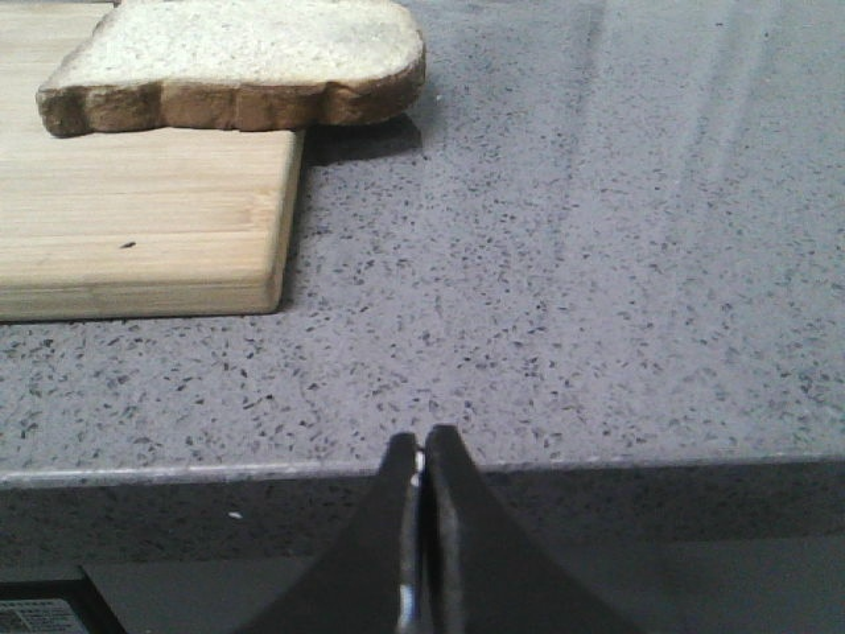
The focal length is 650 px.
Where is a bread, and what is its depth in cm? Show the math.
Location: (239, 60)
Edges: (57, 69), (424, 59)
Apparent size = sqrt((424 - 57)^2 + (69 - 59)^2) = 367 px
Real size: about 13.8 cm
Distance = focal length * real size / apparent size = 650 * 13.8 / 367 = 24.4 cm
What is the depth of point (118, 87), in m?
0.234
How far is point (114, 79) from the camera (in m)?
0.236
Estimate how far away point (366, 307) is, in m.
0.197
